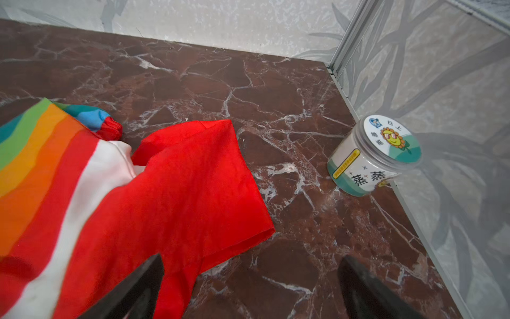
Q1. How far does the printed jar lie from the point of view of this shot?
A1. around 21.5 cm

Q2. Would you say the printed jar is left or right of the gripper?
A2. right

